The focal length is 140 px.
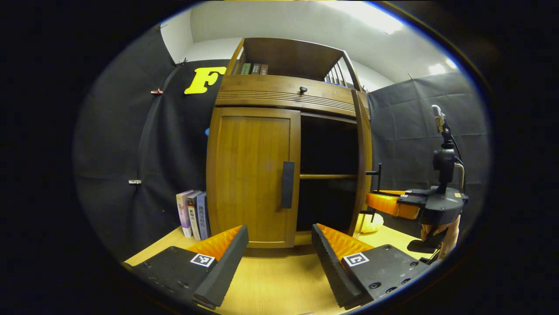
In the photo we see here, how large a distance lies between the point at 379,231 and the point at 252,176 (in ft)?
2.492

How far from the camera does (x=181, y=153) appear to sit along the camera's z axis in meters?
0.753

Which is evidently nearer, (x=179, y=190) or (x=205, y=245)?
(x=205, y=245)

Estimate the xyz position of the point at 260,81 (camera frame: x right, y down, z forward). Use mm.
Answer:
(-63, -312, 418)

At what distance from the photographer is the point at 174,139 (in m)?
0.728

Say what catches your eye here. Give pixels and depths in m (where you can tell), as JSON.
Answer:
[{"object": "wooden table", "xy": [270, 284]}, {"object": "drawer knob", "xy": [303, 89], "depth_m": 0.411}, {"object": "dark vertical handle", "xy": [288, 184], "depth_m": 0.380}, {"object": "wooden shoe cabinet", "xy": [284, 94], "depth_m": 0.421}]

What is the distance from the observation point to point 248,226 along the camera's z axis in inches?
16.10

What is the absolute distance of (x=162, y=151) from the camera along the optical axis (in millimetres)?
690

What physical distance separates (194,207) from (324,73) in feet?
3.951

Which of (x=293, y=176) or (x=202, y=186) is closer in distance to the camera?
(x=293, y=176)

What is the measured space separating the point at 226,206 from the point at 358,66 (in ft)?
8.718

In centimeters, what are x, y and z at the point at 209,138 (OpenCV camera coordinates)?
(-20.7, -7.3, 38.0)

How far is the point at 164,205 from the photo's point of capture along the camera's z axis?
0.676 metres

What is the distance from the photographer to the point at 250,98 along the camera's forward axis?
16.05 inches

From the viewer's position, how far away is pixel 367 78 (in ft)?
4.936

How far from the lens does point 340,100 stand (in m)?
0.440

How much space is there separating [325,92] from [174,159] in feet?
3.077
